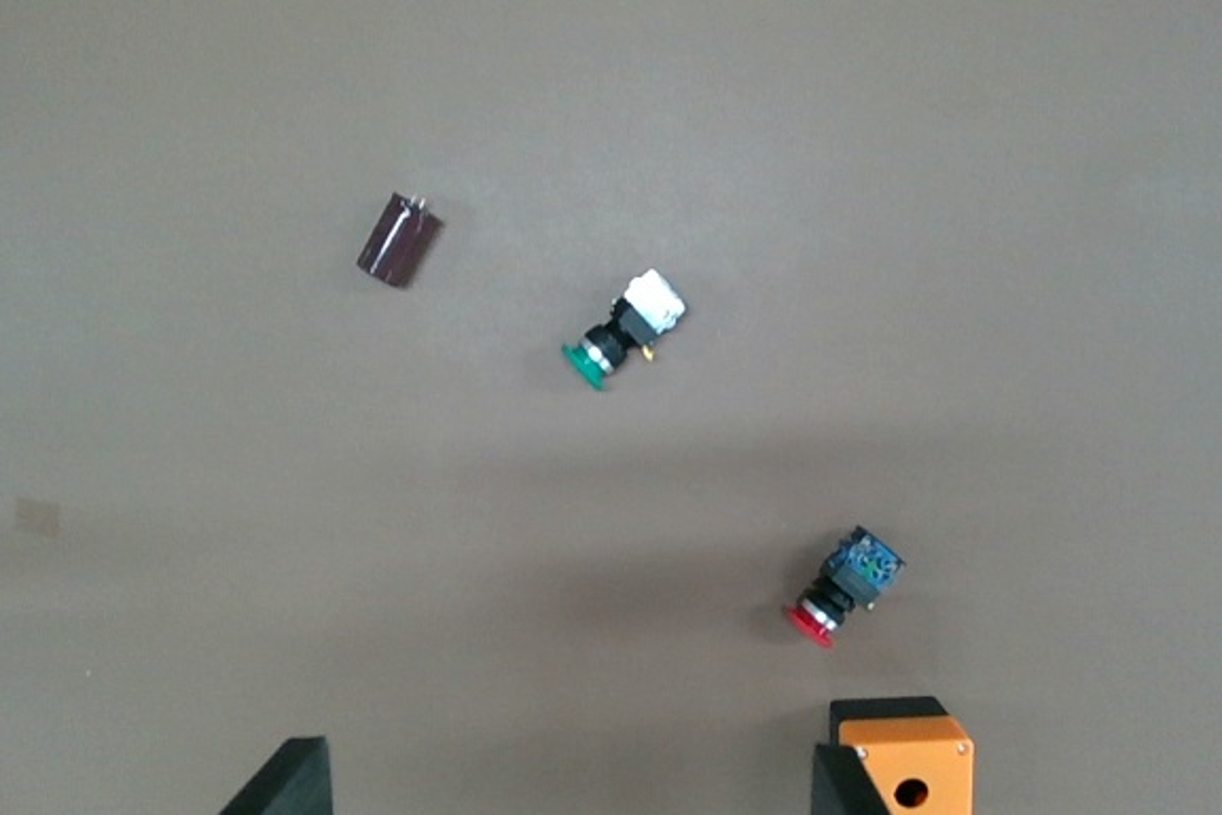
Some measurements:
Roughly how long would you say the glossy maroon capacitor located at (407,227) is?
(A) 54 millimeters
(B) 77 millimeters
A

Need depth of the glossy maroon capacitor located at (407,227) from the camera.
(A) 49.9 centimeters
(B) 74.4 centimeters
A

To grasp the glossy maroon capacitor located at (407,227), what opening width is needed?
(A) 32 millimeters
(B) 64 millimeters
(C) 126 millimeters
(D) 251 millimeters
A

